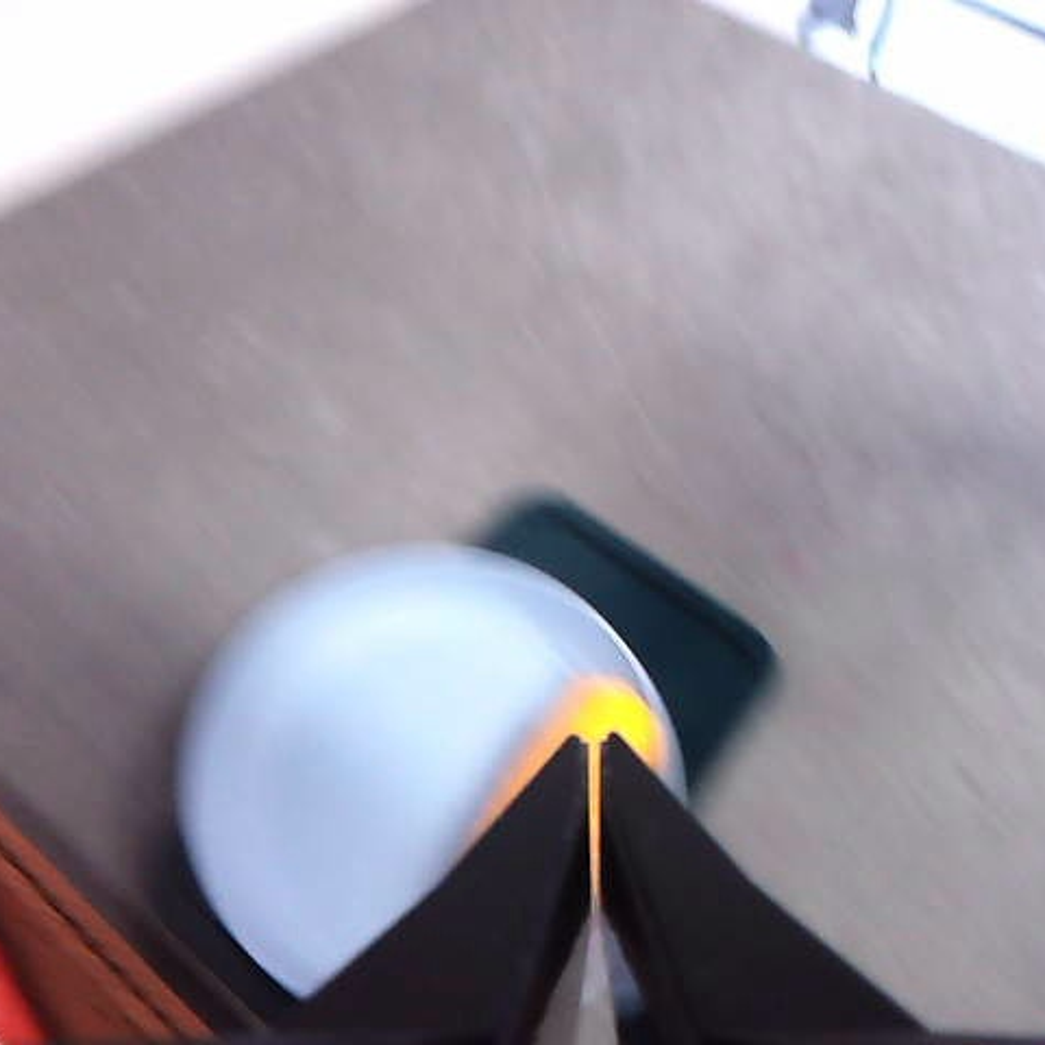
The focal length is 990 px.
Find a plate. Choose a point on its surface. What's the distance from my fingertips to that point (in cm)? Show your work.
Where the fingertips would meet: at (603, 761), depth: about 12.3 cm
Plate: at (358, 719), depth: about 46.3 cm
Ahead = object depth - fingertip depth = 46.3 - 12.3 = 34.0 cm
Right of the fingertips: about -11.2 cm
Down from the fingertips: about 6.2 cm
Straight-line distance = sqrt(ahead^2 + right^2 + down^2) = sqrt(34.0^2 + (-11.2)^2 + 6.2^2) = 36.3 cm
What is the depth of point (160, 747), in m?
0.45
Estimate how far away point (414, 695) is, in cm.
47.5
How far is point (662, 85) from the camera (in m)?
0.84
